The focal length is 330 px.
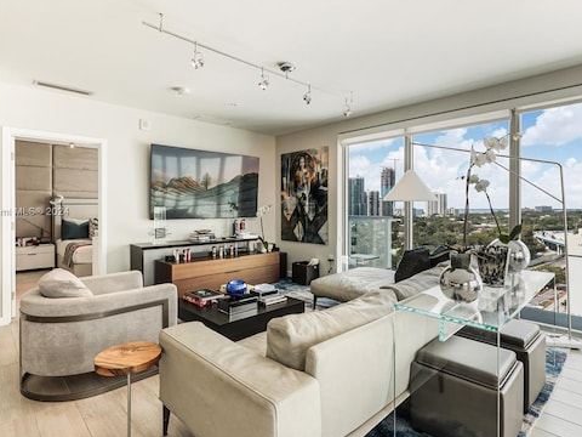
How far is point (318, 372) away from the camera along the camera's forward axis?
133cm

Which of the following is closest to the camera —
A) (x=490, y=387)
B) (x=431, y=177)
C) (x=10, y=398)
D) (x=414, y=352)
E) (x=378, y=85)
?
(x=490, y=387)

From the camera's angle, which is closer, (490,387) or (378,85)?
(490,387)

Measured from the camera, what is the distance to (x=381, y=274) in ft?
12.8

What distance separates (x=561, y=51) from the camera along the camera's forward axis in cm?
271

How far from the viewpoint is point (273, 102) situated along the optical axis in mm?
4196

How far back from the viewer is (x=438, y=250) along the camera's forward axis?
3.23 meters

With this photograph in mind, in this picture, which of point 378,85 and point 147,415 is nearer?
point 147,415

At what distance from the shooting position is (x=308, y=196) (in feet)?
18.4

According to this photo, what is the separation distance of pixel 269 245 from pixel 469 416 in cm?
423

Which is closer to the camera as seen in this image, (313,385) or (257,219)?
(313,385)

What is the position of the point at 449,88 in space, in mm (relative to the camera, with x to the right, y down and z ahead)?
(1802, -1484, 3611)

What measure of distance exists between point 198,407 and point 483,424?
1358mm

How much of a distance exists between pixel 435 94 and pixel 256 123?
271 centimetres

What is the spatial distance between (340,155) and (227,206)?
6.68 ft

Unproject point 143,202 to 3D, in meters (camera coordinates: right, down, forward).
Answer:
(-2.08, -0.24, 4.69)

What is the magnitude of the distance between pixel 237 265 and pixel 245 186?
148 cm

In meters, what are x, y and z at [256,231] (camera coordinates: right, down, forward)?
(-0.62, 0.22, 6.01)

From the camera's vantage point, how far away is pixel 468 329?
6.20ft

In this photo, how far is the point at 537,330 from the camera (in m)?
2.13

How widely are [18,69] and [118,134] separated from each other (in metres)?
1.27

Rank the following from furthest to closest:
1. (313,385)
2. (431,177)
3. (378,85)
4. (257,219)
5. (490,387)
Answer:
(257,219) → (431,177) → (378,85) → (490,387) → (313,385)

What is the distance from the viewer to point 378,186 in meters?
4.88
